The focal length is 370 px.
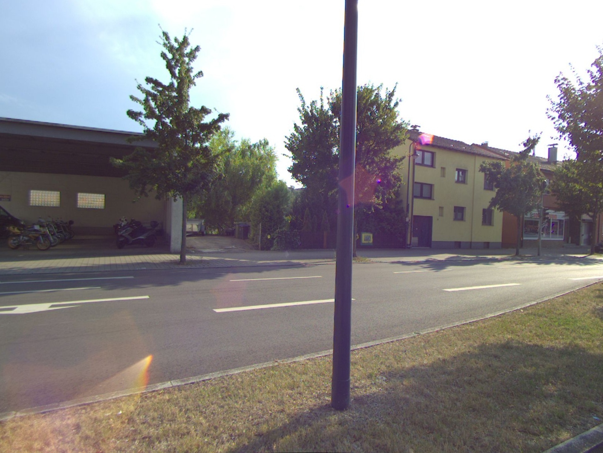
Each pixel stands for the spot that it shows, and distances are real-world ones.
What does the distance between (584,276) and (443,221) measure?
15.2 meters

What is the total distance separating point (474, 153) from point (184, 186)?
23.2 metres

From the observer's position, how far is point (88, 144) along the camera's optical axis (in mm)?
19412

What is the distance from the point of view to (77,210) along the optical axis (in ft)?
106

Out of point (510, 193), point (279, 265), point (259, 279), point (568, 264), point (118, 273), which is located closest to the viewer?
point (259, 279)

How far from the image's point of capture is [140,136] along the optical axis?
13902 mm

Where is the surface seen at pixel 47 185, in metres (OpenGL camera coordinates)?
(-21.06, 3.30, -31.62)

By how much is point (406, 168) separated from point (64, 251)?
1987 cm

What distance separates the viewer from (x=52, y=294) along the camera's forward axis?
7772 millimetres

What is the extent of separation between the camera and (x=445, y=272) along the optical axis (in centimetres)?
1251

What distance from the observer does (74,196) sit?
106ft

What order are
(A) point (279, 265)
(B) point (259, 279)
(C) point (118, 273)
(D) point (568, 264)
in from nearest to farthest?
(B) point (259, 279), (C) point (118, 273), (A) point (279, 265), (D) point (568, 264)

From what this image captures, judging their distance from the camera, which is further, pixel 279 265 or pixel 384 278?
pixel 279 265

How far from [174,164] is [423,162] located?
713 inches

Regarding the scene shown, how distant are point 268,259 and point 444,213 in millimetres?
16756

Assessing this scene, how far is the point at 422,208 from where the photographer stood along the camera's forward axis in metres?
25.9

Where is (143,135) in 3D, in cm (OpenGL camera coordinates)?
(-588, 325, -1402)

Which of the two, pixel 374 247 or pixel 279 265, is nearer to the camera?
pixel 279 265

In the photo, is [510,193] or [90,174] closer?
[510,193]

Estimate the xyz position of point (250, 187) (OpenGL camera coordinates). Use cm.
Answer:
(-383, 282, -2838)

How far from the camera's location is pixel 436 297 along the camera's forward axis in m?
8.01

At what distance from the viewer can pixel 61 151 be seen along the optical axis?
22165 mm

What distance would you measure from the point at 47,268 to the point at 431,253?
1781 cm
